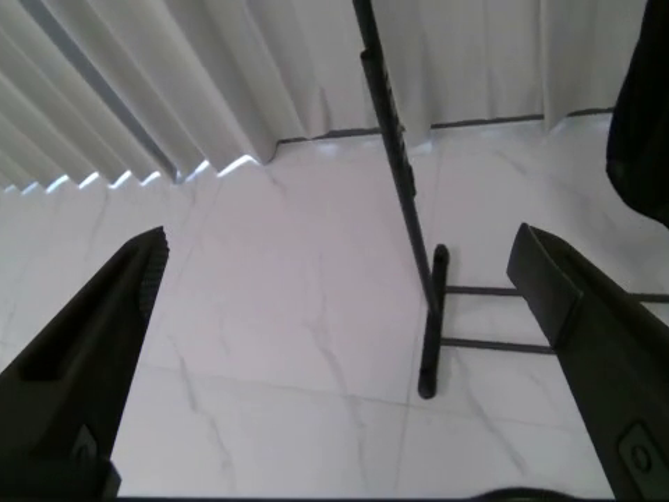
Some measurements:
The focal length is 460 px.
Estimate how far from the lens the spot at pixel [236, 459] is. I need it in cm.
108.0 cm.
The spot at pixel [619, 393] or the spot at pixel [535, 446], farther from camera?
The spot at pixel [535, 446].
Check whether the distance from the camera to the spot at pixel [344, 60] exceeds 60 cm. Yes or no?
Yes.
